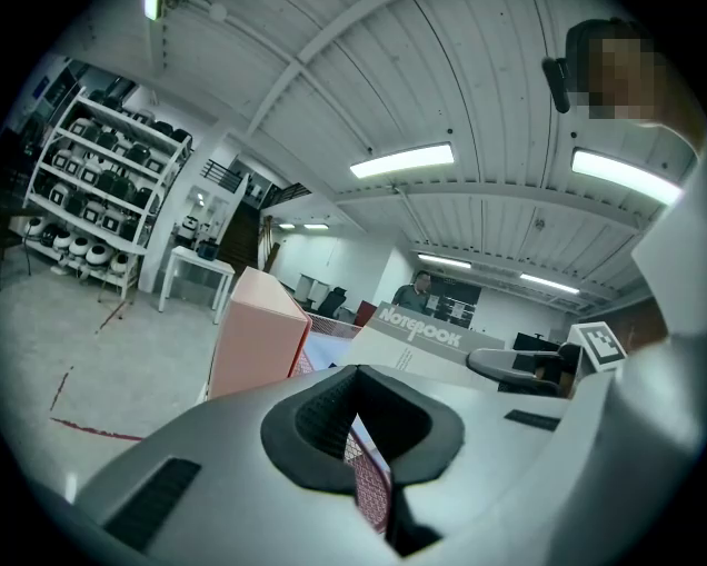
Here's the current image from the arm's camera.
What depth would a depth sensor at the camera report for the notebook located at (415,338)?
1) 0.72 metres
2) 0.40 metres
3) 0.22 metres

3) 0.22 metres

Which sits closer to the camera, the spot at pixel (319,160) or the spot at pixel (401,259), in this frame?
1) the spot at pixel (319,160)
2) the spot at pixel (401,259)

1) the spot at pixel (319,160)

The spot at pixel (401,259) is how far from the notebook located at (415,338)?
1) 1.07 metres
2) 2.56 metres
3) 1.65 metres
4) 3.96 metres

4) 3.96 metres

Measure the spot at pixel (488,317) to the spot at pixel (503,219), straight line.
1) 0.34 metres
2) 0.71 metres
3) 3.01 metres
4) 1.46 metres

3) 3.01 metres

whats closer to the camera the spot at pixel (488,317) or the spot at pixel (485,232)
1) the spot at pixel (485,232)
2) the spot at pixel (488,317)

1) the spot at pixel (485,232)

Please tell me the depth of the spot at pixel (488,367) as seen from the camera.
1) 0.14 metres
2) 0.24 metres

1) 0.14 metres

